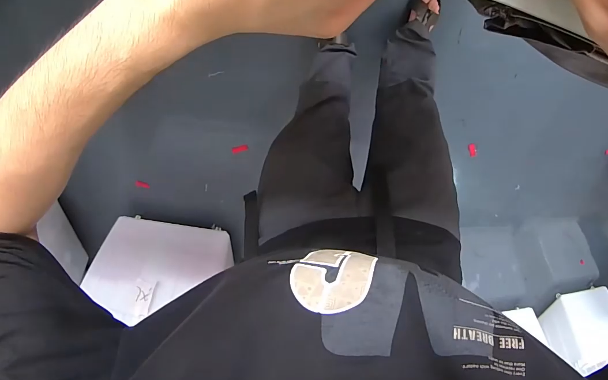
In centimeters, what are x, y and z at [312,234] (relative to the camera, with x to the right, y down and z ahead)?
(1.0, 5.8, 46.0)

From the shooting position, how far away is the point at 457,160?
53.20 inches

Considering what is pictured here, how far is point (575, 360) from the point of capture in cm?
171.5

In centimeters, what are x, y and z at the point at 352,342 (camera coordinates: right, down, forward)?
(2.8, 9.7, 20.9)

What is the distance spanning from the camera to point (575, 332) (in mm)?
1798

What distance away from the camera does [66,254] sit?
156.7cm

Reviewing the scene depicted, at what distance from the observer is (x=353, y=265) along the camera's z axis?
258mm

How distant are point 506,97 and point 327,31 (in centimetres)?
129.0

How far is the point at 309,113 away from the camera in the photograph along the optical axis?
0.66 m

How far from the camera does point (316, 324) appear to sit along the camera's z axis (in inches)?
8.56

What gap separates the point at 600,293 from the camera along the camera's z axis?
1876 millimetres

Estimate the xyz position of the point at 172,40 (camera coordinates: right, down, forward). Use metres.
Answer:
(-0.060, -0.064, 0.141)

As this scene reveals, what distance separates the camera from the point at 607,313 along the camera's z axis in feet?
5.68

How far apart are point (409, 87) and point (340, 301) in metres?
0.58
